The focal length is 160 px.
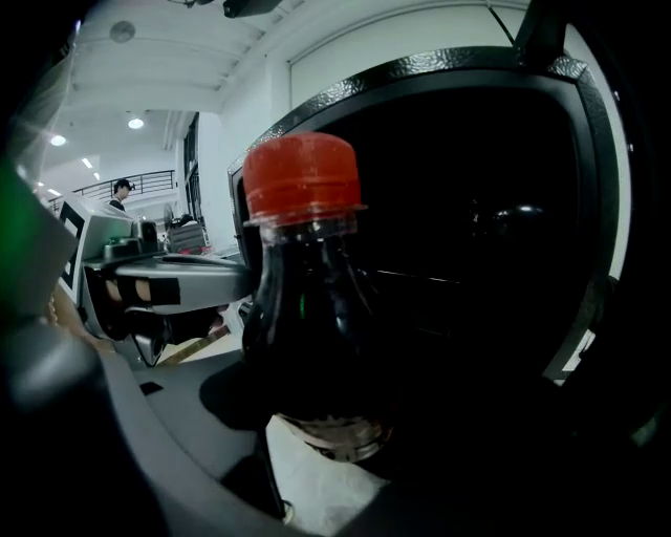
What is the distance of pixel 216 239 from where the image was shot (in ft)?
7.093

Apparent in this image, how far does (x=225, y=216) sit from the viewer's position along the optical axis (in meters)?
1.775

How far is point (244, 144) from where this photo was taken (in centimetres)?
120.1
